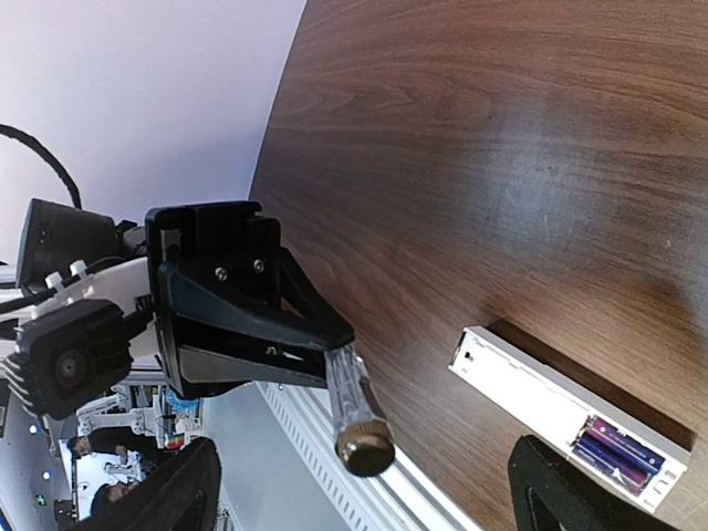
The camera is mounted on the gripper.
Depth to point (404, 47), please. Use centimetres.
32.0 centimetres
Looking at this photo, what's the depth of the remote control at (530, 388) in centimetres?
17.8 centimetres
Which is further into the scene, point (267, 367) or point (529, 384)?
point (529, 384)
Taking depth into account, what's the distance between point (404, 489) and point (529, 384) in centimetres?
16.1 centimetres
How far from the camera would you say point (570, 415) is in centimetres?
15.8 centimetres
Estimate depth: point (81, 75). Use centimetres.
43.1 centimetres
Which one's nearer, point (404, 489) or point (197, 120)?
point (404, 489)
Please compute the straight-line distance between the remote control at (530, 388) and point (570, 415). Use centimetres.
2.7 centimetres
